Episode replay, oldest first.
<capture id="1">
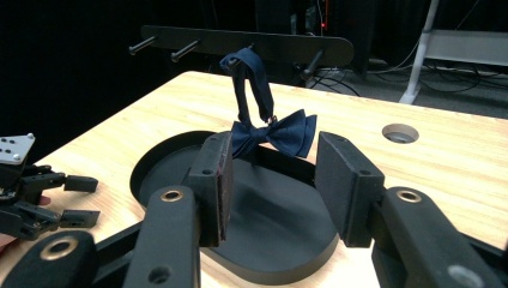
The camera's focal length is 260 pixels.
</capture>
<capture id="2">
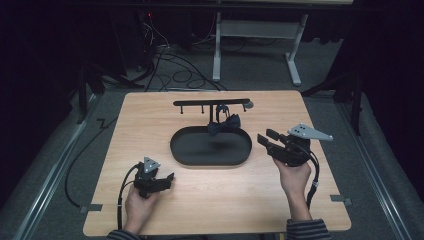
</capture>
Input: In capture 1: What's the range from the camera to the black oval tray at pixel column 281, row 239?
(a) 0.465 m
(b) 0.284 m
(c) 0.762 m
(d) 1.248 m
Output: b
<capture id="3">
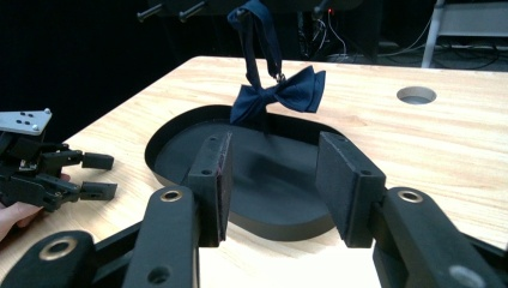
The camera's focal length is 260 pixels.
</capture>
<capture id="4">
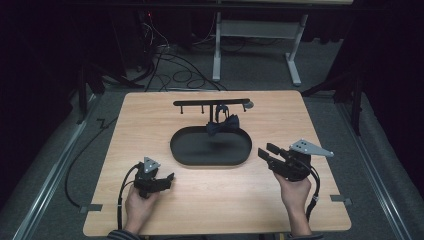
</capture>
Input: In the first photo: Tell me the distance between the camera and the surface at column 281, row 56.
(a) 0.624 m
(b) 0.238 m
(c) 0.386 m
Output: b
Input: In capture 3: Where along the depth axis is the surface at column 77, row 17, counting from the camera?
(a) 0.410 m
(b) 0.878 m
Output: b
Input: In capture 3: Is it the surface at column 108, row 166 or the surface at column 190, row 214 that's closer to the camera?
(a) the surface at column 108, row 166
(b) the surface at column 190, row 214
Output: b
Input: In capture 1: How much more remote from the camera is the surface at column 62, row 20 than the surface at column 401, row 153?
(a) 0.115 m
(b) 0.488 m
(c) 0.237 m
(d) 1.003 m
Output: b
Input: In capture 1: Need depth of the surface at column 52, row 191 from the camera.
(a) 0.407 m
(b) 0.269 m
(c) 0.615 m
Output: a
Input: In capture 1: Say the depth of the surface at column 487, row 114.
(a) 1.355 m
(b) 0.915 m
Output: a
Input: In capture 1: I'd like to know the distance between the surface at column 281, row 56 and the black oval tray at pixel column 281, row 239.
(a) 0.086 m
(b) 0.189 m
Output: b
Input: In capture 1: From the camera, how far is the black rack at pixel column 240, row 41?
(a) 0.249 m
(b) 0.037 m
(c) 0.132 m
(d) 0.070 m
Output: a
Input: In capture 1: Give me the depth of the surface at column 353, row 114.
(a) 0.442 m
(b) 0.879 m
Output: a
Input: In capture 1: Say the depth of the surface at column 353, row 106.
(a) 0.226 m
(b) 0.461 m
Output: b
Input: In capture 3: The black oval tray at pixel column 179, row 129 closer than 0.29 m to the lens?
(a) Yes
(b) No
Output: b
